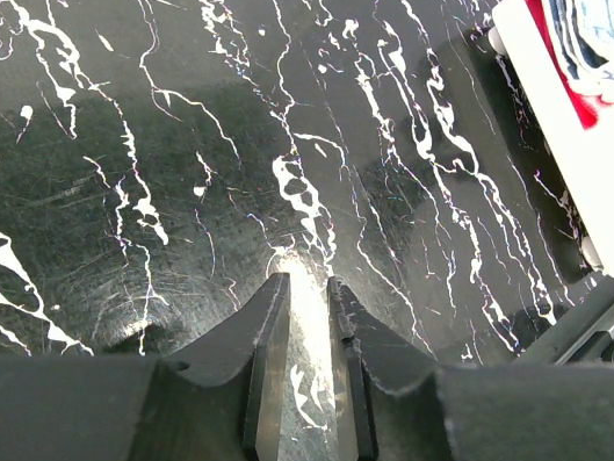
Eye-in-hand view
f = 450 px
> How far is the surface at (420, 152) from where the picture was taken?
0.352 metres
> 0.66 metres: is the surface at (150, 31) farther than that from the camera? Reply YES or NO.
NO
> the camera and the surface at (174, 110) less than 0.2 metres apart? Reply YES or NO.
NO
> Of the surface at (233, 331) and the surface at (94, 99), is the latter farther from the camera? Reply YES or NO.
YES
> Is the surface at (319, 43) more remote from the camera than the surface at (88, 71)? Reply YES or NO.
YES
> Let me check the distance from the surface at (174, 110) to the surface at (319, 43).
0.129 metres
